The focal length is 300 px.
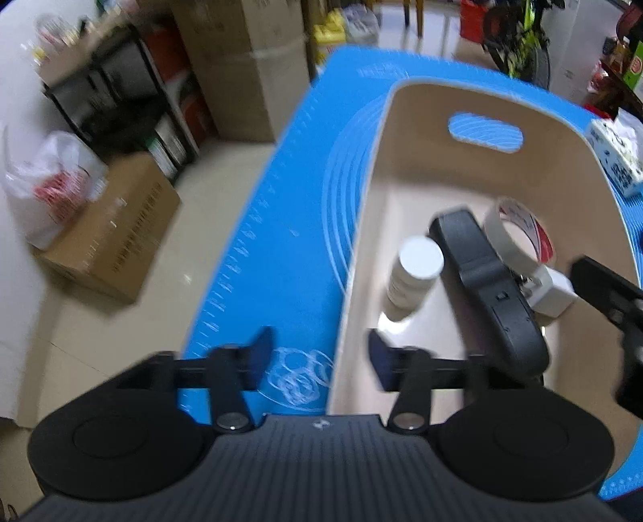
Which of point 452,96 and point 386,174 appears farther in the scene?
point 386,174

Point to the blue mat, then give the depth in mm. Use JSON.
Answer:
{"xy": [281, 225], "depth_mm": 304}

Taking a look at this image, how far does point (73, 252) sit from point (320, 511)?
0.901 m

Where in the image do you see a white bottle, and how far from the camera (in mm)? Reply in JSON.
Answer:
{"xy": [414, 277], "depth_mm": 202}

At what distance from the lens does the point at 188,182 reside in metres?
1.001

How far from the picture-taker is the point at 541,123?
213 millimetres

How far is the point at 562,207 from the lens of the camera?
23.2 centimetres

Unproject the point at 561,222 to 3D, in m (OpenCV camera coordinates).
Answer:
(0.245, -0.041, 0.236)

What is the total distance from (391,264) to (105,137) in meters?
0.982

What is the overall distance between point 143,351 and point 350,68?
34.33 inches

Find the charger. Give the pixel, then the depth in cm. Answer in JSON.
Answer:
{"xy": [553, 295], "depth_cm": 20.0}

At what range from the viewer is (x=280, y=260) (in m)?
0.285

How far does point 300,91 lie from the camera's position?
1064mm

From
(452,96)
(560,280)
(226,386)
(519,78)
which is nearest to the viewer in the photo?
(226,386)

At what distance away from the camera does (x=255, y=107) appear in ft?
2.971

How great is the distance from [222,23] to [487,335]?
93.9 centimetres

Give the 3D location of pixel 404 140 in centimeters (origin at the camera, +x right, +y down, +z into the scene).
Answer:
(8.2, -12.2, 27.7)

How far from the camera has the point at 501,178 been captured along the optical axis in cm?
28.2

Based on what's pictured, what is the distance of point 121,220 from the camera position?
0.683m

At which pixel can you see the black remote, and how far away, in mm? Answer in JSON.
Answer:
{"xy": [488, 287], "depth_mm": 219}

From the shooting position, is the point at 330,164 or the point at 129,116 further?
the point at 129,116
